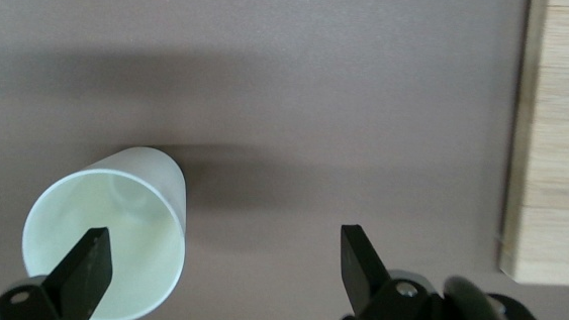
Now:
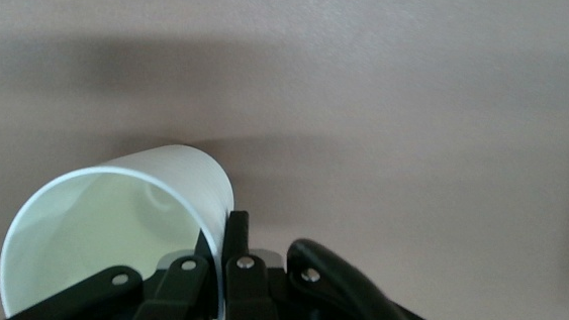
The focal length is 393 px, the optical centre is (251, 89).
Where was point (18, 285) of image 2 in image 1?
[34, 252]
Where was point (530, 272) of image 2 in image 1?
[453, 245]
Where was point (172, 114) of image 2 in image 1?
[154, 121]
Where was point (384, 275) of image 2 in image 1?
[334, 251]
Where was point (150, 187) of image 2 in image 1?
[137, 181]
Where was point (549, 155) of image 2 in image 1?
[465, 149]
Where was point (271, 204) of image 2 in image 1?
[237, 194]
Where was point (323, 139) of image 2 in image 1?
[279, 139]
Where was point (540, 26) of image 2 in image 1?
[452, 44]
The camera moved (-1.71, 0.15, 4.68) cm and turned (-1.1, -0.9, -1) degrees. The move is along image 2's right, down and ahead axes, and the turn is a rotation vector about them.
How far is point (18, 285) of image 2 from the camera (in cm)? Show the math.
Match in image 1: (34, 252)
Lens distortion: small
Corrected for the turn = (34, 252) rotated by (1.1, 0.9, 1) degrees = (41, 238)
Parallax in y = 238 − 285 = -47 px
Pixels from centre = 238 − 89 = 149 px
Depth = (focal length × move down − pixels from centre × move ahead) ÷ parallax = (393 × 0.15 − 149 × 4.68) ÷ (-47) = (58.95 − 697.32) ÷ (-47) = -638.37 ÷ (-47) = 13.6 cm
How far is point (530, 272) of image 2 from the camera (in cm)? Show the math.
Match in image 1: (453, 245)
Lens distortion: small
Corrected for the turn = (453, 245) rotated by (1.1, 0.9, 1) degrees = (457, 241)
Parallax in x = 457 − 530 = -73 px
Pixels from centre = 457 − 251 = 206 px
Depth = (focal length × move right − pixels from centre × move ahead) ÷ parallax = (393 × (-1.71) − 206 × 4.68) ÷ (-73) = (-672.03 − 964.08) ÷ (-73) = -1636.11 ÷ (-73) = 22.4 cm
